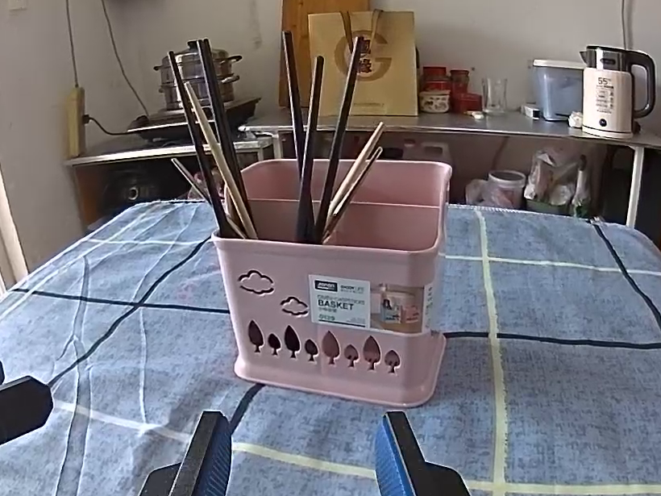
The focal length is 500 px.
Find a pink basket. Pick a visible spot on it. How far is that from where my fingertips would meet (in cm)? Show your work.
Where the fingertips would meet: pixel (302, 439), depth ≈ 12.9 cm
Pink basket: pixel (384, 348), depth ≈ 30.9 cm
Forward = object depth − fingertip depth = 30.9 − 12.9 = 18.0 cm
Right of the fingertips ≈ 5.3 cm
Down from the fingertips ≈ -0.8 cm
Straight-line distance = √(forward² + right² + down²) = √(18.0² + 5.3² + (-0.8)²) = 18.8 cm
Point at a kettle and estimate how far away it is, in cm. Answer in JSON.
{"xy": [609, 79], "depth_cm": 96.7}
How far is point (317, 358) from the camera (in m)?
0.335
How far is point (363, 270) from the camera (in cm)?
28.7
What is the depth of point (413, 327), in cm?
29.4
